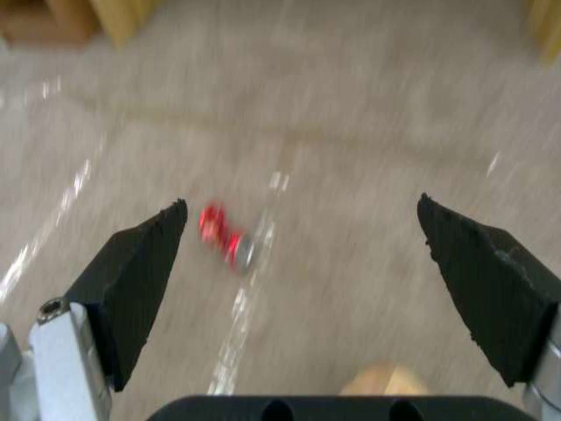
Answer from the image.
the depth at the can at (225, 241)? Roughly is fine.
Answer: approximately 556 mm
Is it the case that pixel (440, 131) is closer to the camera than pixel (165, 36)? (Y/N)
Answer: Y
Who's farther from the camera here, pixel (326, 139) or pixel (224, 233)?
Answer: pixel (326, 139)
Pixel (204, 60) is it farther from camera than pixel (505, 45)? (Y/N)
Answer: Y
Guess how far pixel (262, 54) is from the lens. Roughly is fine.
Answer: approximately 819 mm
